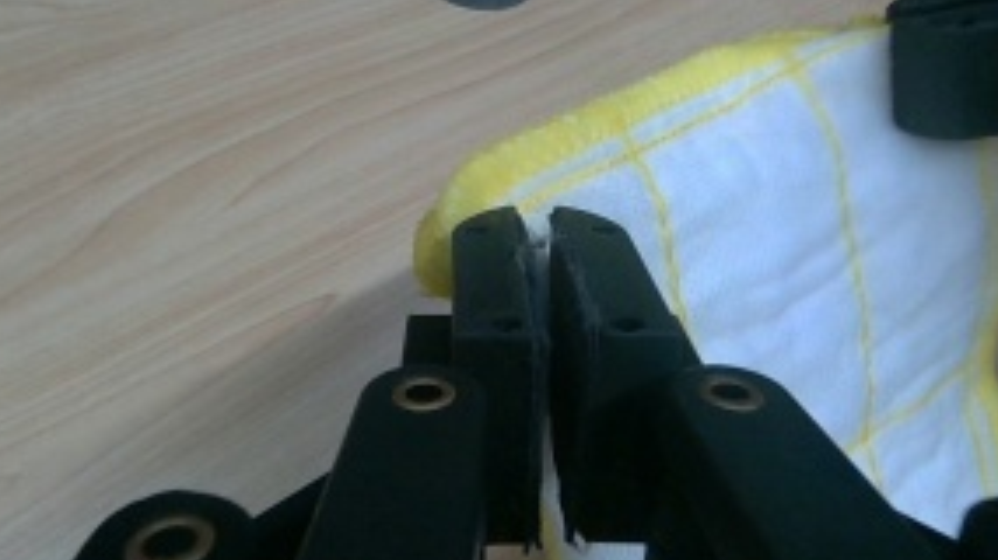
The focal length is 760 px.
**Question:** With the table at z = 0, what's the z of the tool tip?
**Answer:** 9.7 centimetres

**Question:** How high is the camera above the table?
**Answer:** 19.1 centimetres

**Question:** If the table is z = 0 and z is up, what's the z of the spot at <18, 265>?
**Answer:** 0.0 centimetres

